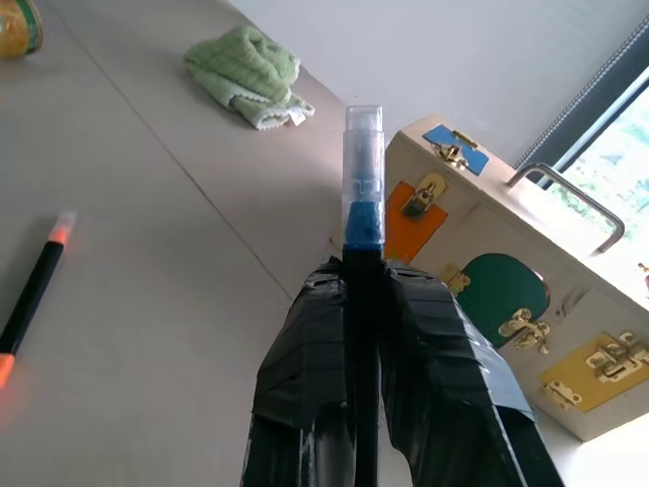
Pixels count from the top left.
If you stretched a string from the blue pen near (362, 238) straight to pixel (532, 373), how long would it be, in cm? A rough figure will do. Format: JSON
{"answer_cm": 31}
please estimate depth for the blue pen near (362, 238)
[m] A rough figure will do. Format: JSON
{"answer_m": 0.10}
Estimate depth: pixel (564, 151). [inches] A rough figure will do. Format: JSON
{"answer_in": 28}
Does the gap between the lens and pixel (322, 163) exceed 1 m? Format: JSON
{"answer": false}
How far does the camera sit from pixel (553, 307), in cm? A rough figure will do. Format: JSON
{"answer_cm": 30}
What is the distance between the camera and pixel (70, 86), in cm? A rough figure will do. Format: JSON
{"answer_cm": 38}
